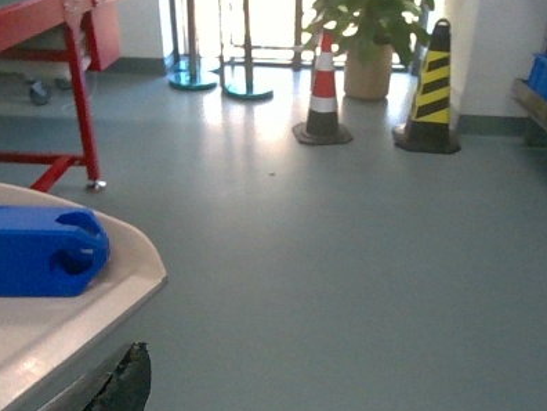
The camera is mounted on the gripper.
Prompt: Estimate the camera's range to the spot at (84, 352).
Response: approximately 30.0 centimetres

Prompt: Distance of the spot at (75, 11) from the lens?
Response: approximately 209.8 centimetres

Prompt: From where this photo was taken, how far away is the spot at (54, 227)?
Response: approximately 32.7 centimetres

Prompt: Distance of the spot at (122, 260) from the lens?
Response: approximately 36.2 centimetres

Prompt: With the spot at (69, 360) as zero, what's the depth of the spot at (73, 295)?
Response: approximately 4.9 centimetres

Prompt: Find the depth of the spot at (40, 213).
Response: approximately 34.8 centimetres

